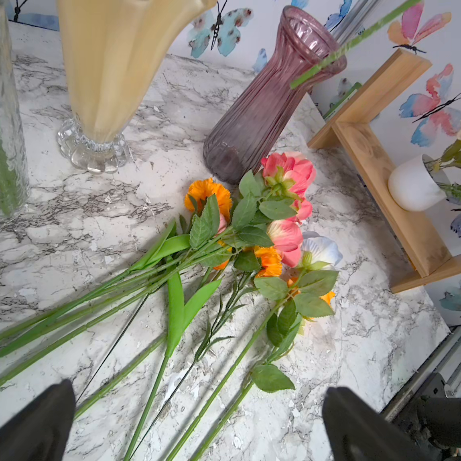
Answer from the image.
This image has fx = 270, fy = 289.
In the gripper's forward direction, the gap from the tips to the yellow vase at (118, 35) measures 19.6 centimetres.
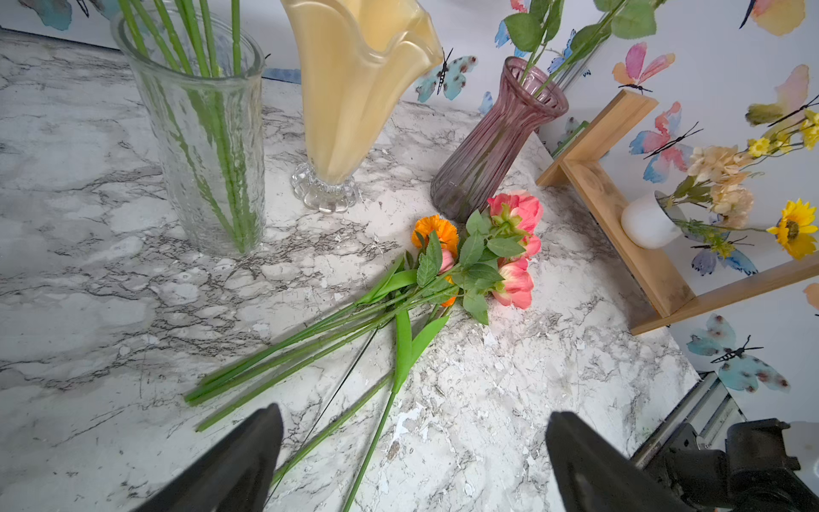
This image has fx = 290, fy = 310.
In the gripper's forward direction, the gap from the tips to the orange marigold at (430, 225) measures 33.5 centimetres.
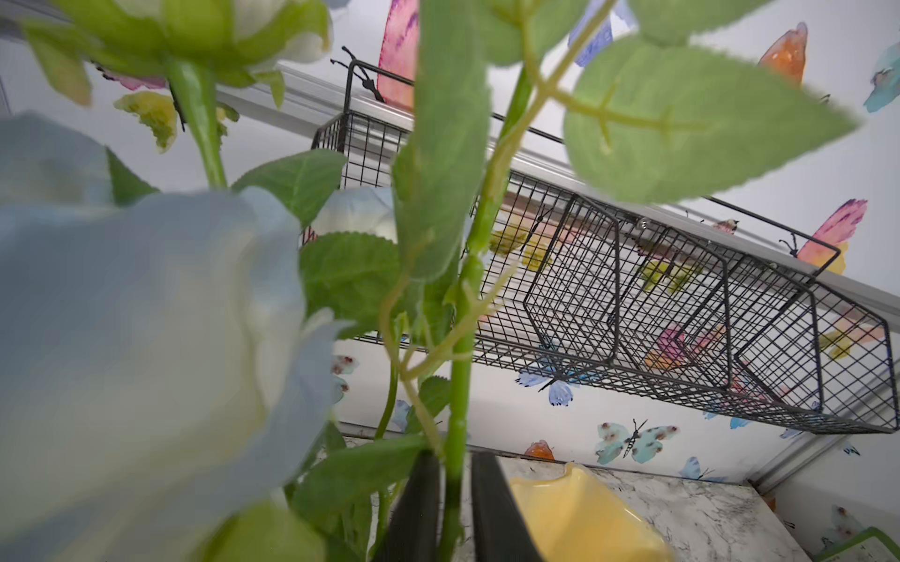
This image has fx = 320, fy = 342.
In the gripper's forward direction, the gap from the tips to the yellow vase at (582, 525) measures 7.2 centimetres.
